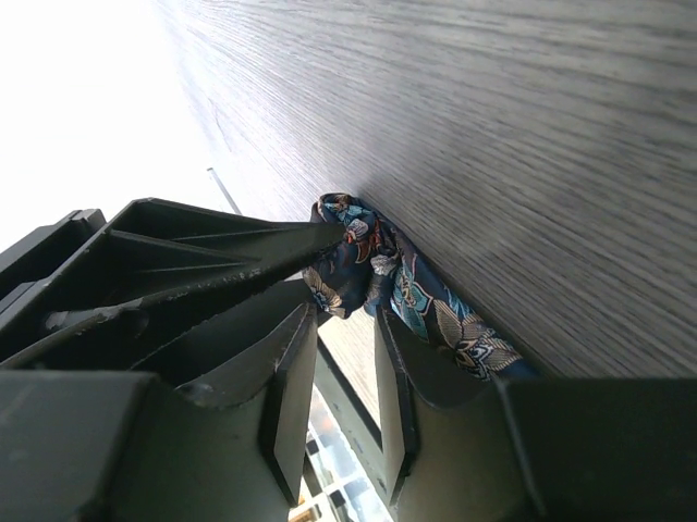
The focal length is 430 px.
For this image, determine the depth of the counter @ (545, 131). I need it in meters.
0.081 m

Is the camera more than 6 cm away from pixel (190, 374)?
Yes

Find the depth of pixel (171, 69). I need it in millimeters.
638 mm

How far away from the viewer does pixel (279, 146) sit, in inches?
10.4 in

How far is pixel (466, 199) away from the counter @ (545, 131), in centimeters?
3.3 cm

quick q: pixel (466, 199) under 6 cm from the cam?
No

